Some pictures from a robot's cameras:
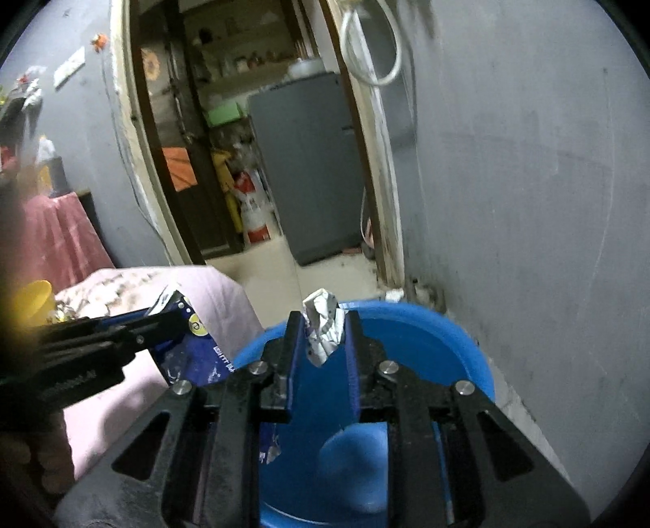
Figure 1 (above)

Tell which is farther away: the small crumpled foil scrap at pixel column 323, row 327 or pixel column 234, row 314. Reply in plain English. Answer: Given the small crumpled foil scrap at pixel column 323, row 327 and pixel column 234, row 314, the farther one from the lens is pixel column 234, row 314.
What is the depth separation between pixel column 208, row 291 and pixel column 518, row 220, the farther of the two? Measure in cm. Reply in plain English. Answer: The extra depth of pixel column 518, row 220 over pixel column 208, row 291 is 6.4 centimetres.
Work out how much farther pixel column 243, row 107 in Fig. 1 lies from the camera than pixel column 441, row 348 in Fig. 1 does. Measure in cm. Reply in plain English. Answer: Pixel column 243, row 107 in Fig. 1 is more remote from the camera than pixel column 441, row 348 in Fig. 1 by 136.8 centimetres.
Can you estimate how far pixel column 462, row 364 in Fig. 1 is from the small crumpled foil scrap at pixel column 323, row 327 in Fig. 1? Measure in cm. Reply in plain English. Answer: From the small crumpled foil scrap at pixel column 323, row 327 in Fig. 1 to pixel column 462, row 364 in Fig. 1 it is 16.4 centimetres.
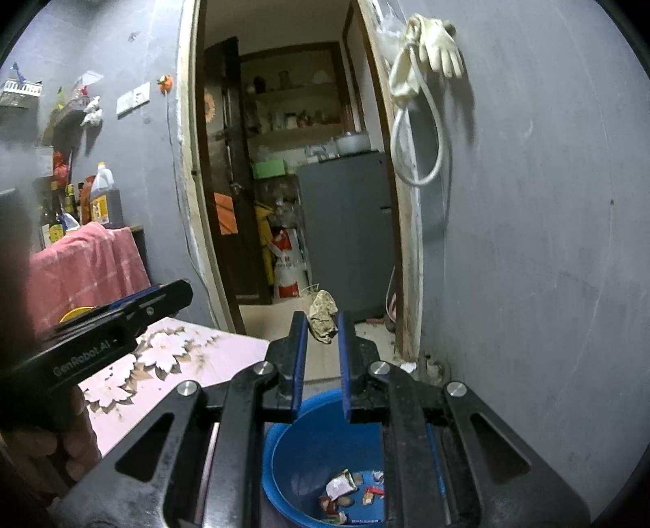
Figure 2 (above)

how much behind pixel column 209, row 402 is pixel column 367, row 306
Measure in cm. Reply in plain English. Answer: Compared with pixel column 209, row 402, pixel column 367, row 306 is farther from the lens by 121.6 centimetres.
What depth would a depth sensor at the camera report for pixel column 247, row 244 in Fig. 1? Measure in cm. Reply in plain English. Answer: Relative to the camera, pixel column 247, row 244 in Fig. 1 sits at a depth of 166.4 centimetres.
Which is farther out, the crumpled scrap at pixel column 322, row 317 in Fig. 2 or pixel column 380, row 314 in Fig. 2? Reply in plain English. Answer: Of the crumpled scrap at pixel column 322, row 317 in Fig. 2 and pixel column 380, row 314 in Fig. 2, the camera is farther from pixel column 380, row 314 in Fig. 2.
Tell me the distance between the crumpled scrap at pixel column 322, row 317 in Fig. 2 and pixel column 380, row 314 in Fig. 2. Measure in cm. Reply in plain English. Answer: Straight-line distance, the crumpled scrap at pixel column 322, row 317 in Fig. 2 to pixel column 380, row 314 in Fig. 2: 124.8 centimetres.
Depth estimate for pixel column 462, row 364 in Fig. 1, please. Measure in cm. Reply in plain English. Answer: The estimated depth of pixel column 462, row 364 in Fig. 1 from the camera is 19.2 centimetres.
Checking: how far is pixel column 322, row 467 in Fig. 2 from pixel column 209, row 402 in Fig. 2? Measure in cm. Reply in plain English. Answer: distance from pixel column 322, row 467 in Fig. 2 to pixel column 209, row 402 in Fig. 2 is roughly 49.0 centimetres
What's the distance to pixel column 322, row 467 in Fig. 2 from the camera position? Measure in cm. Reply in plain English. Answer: Seen from the camera, pixel column 322, row 467 in Fig. 2 lies at a depth of 37.3 centimetres.
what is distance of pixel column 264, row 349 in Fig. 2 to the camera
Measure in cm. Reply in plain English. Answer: The picture puts pixel column 264, row 349 in Fig. 2 at a depth of 42.7 centimetres.
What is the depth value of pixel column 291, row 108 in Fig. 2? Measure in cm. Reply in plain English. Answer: Judging by eye, pixel column 291, row 108 in Fig. 2 is 180.3 centimetres from the camera.
